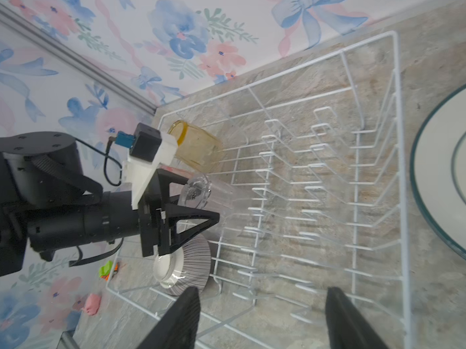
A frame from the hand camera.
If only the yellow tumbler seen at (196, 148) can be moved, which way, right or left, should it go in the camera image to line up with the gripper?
Right
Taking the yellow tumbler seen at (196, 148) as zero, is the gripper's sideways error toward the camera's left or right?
Right
